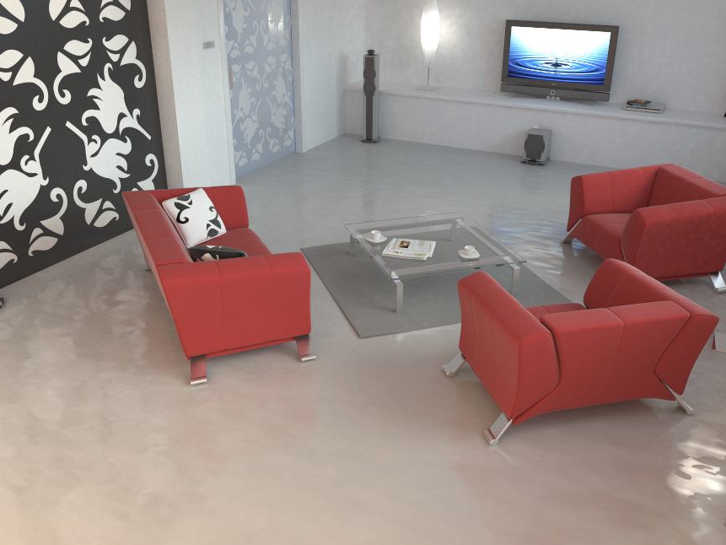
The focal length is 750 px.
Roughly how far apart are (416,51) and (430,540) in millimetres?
8019

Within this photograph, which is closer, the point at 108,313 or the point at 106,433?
the point at 106,433

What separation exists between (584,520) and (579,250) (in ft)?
11.4

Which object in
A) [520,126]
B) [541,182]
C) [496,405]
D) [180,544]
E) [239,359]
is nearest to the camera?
[180,544]

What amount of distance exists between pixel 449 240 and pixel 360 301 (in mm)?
930

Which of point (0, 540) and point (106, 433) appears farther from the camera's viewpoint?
point (106, 433)

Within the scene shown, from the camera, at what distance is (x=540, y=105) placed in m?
9.08

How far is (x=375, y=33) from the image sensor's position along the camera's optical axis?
10.4 meters

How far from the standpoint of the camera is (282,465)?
390 cm

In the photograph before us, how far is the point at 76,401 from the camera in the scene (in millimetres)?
4439

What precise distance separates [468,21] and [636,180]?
428 centimetres

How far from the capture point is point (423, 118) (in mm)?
9865

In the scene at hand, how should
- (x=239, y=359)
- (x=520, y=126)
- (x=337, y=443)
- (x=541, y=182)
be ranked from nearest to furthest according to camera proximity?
(x=337, y=443) → (x=239, y=359) → (x=541, y=182) → (x=520, y=126)

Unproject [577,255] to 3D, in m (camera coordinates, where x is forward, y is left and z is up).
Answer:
(6.50, -1.87, 0.15)

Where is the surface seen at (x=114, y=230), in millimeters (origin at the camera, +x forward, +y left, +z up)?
(6819, 2252, 377)

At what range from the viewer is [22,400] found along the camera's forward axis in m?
4.45

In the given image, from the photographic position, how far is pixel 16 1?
551 cm

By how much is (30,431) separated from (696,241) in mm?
4779

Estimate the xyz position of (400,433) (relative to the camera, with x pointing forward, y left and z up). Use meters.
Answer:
(4.15, -0.21, -0.90)

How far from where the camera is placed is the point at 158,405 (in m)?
4.40

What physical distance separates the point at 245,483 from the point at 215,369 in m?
1.14

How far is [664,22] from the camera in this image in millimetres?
8707

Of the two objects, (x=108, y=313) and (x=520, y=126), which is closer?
(x=108, y=313)
